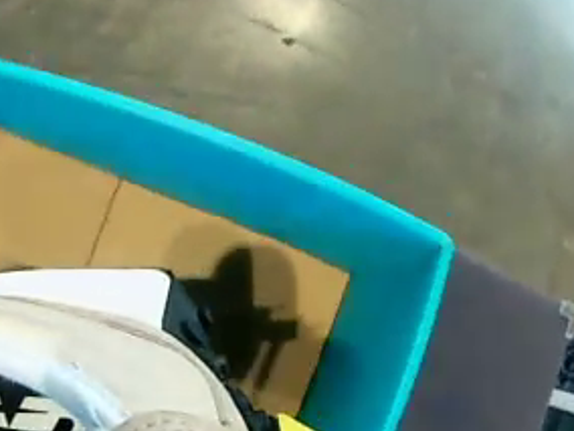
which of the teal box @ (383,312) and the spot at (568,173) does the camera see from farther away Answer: the spot at (568,173)
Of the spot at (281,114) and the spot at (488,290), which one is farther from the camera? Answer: the spot at (281,114)
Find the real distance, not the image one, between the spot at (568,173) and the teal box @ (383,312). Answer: approx. 68 inches
